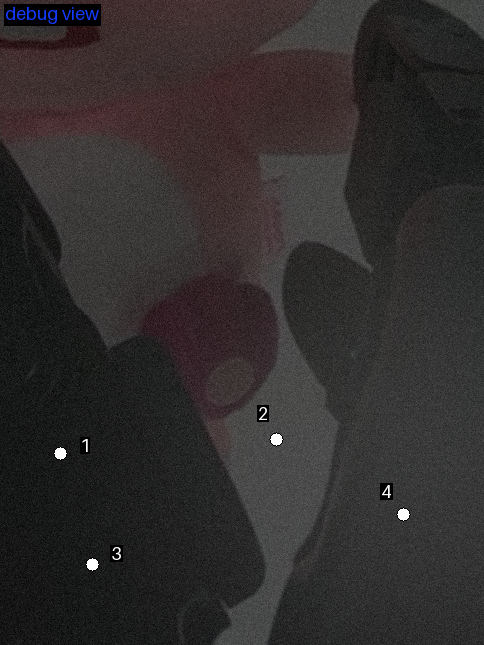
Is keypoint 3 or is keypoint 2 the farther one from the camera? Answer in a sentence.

Seen from the camera, of keypoint 3 and keypoint 2 the further one is keypoint 2.

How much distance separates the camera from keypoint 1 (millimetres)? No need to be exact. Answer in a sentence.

The camera sees keypoint 1 at a depth of 81 millimetres.

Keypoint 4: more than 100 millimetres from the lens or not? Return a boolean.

false

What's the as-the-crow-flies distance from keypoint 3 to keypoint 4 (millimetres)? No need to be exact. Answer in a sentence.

As the crow flies, keypoint 3 to keypoint 4 is 27 millimetres.

